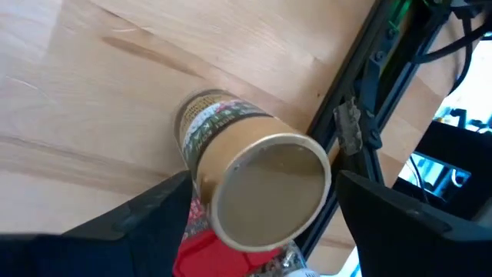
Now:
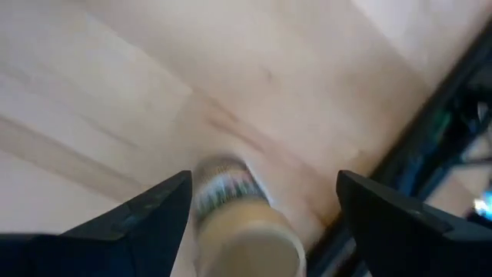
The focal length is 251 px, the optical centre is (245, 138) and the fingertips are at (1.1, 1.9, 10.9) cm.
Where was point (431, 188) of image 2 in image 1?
[397, 92]
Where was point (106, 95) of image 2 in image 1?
out of view
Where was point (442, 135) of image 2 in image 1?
[405, 23]
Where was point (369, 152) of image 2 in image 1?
[324, 58]
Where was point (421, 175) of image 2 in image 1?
[386, 76]
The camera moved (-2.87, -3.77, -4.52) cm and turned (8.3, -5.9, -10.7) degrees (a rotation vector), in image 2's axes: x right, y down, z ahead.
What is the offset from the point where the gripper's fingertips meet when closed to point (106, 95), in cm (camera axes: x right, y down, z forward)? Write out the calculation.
Same point in image 1: out of view, so can't triangulate
Depth by eye ≈ 18.9 cm
Right of the camera = (x - centre x) · depth / focal length = (106 - 245) · 18.9 / 251 = -10.5 cm
Down from the camera = (y - centre y) · depth / focal length = (95 - 138) · 18.9 / 251 = -3.2 cm
Offset = (right, down, depth) - fingertips = (-10.5, -3.2, 18.9) - (1.1, 1.9, 10.9) = (-11.6, -5.1, 8.0) cm
Between the fingers? no
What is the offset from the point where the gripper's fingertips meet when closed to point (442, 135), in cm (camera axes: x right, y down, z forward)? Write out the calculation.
Same point in image 1: (405, 23)
Lens distortion: small
Corrected for the turn = (405, 23) rotated by (-8.3, 5.9, 10.7) degrees = (451, 92)
Parallax in y = 92 - 135 = -43 px
Pixels from centre = 92 - 138 = -46 px
Depth = (focal length · move down - pixels from centre · move ahead) / parallax = (251 · (-3.77) - (-46) · (-4.52)) / (-43) = (-946.27 - 207.92) / (-43) = -1154.19 / (-43) = 26.8 cm
Right of the camera ≈ 21.3 cm
Down from the camera ≈ -0.3 cm
Offset = (right, down, depth) - fingertips = (21.3, -0.3, 26.8) - (1.1, 1.9, 10.9) = (20.2, -2.2, 15.9) cm
Between the fingers? no
